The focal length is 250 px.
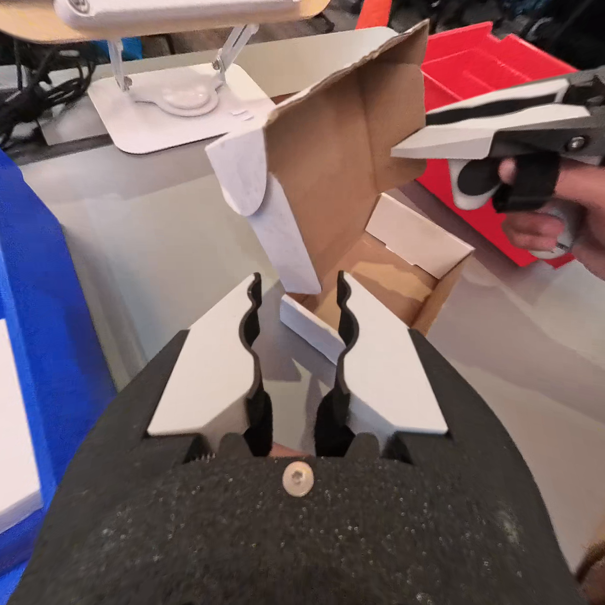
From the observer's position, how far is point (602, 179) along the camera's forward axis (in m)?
0.147

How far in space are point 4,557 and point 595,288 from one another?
575 mm

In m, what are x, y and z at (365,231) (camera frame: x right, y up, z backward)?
(0.075, 0.084, -0.301)

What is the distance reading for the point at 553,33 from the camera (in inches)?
50.11

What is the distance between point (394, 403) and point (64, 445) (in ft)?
0.461

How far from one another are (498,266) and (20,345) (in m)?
0.411

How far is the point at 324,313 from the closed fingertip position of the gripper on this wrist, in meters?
0.102

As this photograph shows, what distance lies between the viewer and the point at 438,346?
0.249 meters

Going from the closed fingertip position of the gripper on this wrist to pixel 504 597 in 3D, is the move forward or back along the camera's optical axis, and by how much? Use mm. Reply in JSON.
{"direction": "back", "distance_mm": 116}

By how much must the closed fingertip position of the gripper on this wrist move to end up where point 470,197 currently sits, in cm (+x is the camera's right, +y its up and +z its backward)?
(12.5, 6.3, -3.6)

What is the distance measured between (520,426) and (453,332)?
3.73 inches

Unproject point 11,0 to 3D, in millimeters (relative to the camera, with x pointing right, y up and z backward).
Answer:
(-204, 211, -177)

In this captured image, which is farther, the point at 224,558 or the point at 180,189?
the point at 180,189

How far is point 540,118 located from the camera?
0.141 metres

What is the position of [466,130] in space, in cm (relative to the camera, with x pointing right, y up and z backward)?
(10.1, 10.6, -15.6)

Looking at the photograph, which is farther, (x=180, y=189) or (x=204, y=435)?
(x=180, y=189)

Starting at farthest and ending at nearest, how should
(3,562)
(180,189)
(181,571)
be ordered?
1. (180,189)
2. (3,562)
3. (181,571)

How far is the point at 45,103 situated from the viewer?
0.311m

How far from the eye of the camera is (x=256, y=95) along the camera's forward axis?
0.386 meters

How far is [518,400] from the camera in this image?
0.234 meters

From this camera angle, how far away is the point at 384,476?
5.0cm

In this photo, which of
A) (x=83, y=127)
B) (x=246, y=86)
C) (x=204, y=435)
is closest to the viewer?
(x=204, y=435)

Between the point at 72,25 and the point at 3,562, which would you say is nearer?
the point at 3,562

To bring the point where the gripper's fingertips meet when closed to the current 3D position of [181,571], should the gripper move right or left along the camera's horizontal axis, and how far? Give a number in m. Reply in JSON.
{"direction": "left", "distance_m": 0.019}

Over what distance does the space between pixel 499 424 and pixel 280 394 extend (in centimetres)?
17.1

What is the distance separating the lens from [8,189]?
0.172 metres

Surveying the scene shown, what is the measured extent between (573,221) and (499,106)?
99mm
